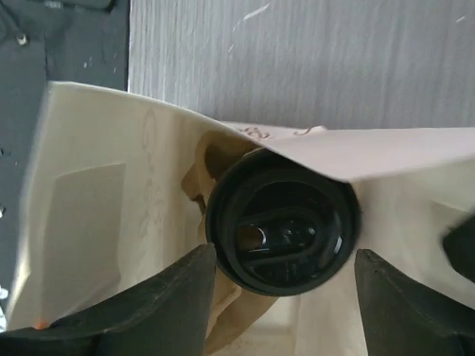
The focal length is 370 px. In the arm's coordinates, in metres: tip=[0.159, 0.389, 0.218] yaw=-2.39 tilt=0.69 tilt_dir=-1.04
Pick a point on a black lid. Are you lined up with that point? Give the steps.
Black lid: pixel (283, 223)
Going straight down, the gripper lands at: (268, 226)
Offset right in the picture ≈ 0.008 m
Offset up in the picture ≈ 0.001 m
Picture right, in the arm's axes = (cos(yaw), sin(yaw)) = (cos(-2.39), sin(-2.39)) = (-0.731, -0.683)
Picture up, in the arm's axes = (-sin(yaw), cos(yaw)) = (0.683, -0.731)
Move = offset right × picture right + offset up × picture up = 0.008 × (-0.731, -0.683) + 0.001 × (0.683, -0.731) = (-0.005, -0.006) m
Target = tip + move = (0.159, 0.389) + (-0.005, -0.006) = (0.154, 0.383) m
Length of the move = √((-0.005)² + (-0.006)²) = 0.008 m
Lined up (within 0.02 m)? 0.008 < 0.02, so yes
